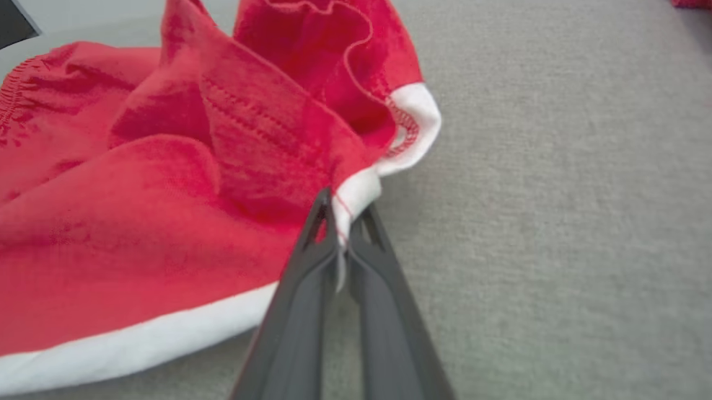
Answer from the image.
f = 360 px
shallower of pixel (545, 37) and pixel (117, 180): pixel (117, 180)
distance from camera to pixel (601, 32) (metres): 0.20
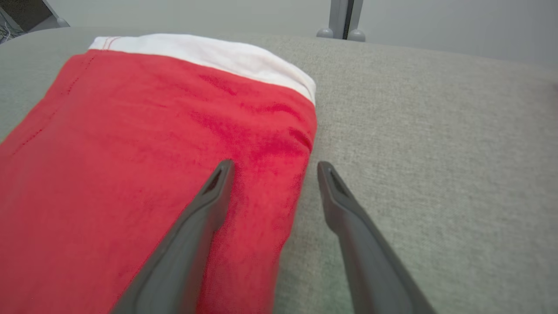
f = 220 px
distance from camera to pixel (411, 24) (metres): 0.42
